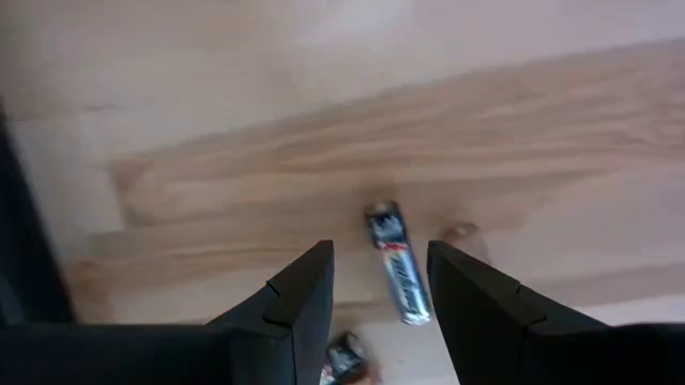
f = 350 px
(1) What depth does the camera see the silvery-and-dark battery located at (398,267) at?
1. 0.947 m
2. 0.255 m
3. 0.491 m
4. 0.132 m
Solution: 4. 0.132 m
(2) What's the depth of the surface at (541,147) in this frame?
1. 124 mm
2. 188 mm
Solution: 1. 124 mm
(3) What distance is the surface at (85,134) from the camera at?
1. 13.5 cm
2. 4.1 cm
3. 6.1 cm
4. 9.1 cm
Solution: 1. 13.5 cm
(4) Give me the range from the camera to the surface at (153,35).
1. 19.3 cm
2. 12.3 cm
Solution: 2. 12.3 cm
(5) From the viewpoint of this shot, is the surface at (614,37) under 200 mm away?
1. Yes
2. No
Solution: 1. Yes
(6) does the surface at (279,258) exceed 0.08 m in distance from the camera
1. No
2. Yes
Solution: 2. Yes
